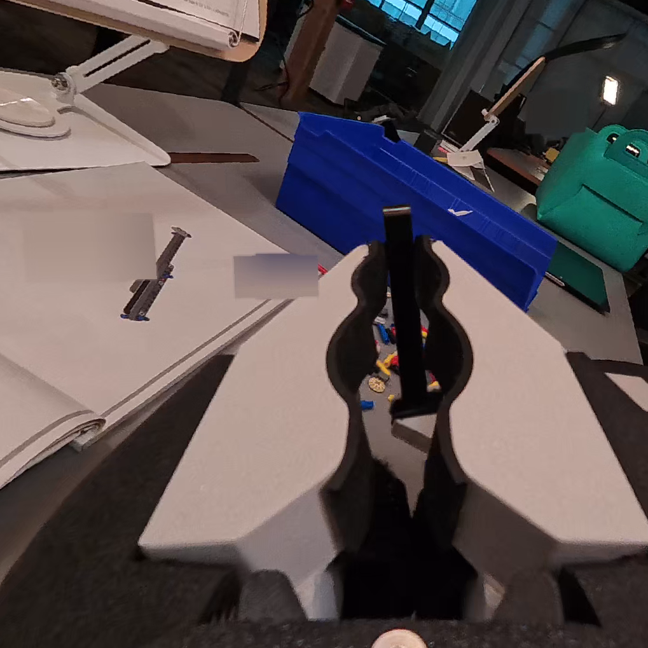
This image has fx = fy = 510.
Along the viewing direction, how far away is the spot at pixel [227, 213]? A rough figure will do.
50 centimeters

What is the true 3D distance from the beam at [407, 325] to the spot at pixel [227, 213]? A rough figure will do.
39 centimeters

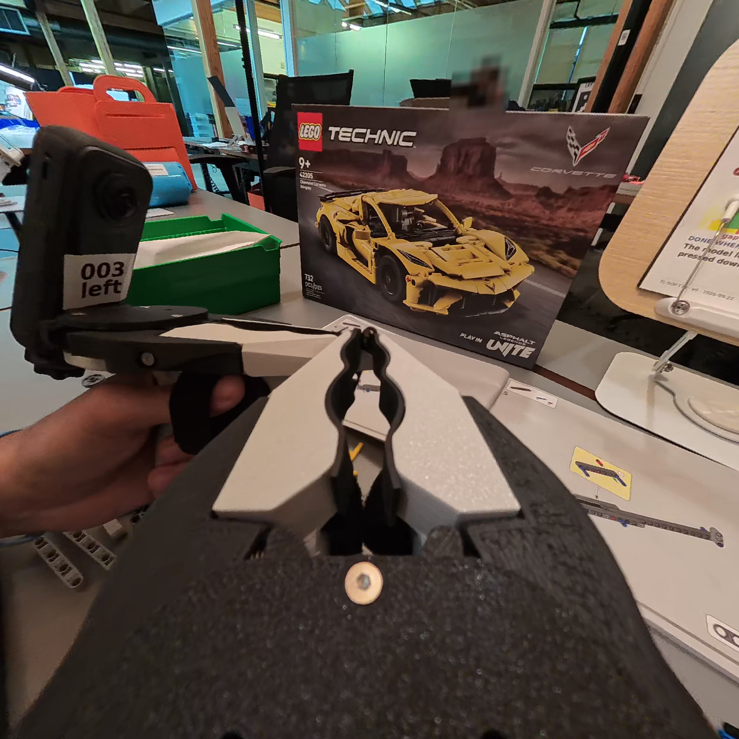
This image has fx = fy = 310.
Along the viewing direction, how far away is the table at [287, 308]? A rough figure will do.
52 centimeters

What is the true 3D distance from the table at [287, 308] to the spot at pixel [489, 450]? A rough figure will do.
49 centimeters

